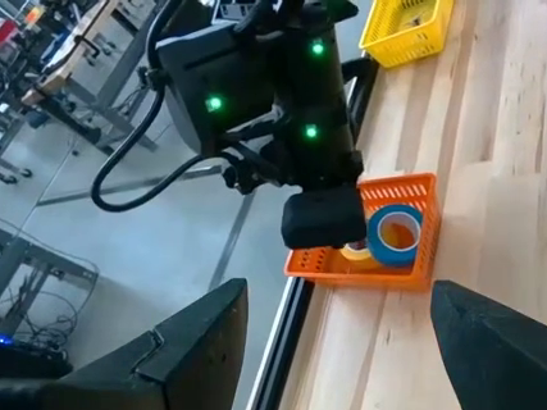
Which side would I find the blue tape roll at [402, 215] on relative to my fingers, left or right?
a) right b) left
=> a
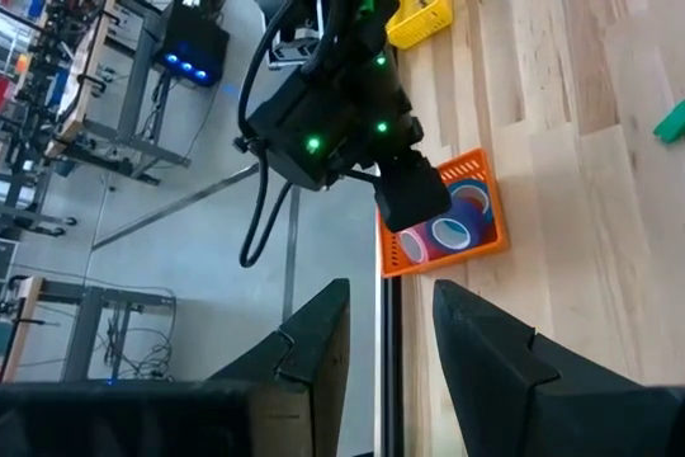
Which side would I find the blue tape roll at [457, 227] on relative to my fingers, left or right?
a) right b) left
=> a
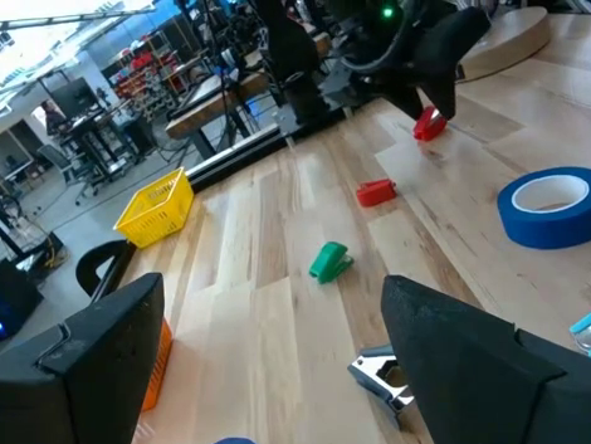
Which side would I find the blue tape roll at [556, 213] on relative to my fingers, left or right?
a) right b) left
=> a
